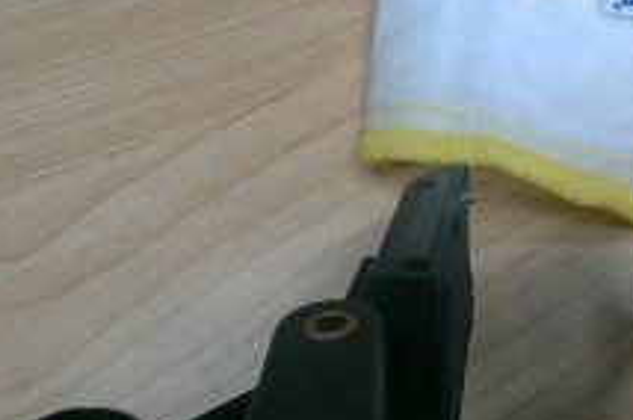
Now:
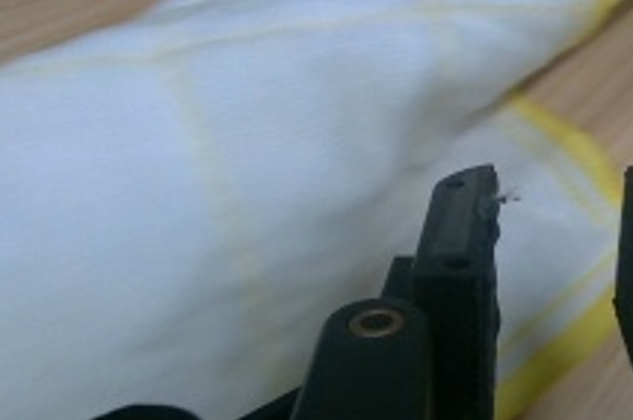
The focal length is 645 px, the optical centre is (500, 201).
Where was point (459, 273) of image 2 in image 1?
on the gripper
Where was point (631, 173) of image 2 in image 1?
on the gripper
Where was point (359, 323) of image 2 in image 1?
on the gripper
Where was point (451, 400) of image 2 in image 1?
on the gripper
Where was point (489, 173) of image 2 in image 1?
on the gripper
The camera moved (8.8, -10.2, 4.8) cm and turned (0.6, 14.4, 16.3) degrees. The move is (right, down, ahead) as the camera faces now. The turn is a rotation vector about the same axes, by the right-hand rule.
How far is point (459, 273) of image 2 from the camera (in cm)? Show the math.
Match in image 1: it moves with the camera, so can't triangulate
Depth by eye ≈ 7.4 cm
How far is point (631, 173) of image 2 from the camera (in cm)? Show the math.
Match in image 1: it moves with the camera, so can't triangulate
Depth by eye ≈ 9.9 cm
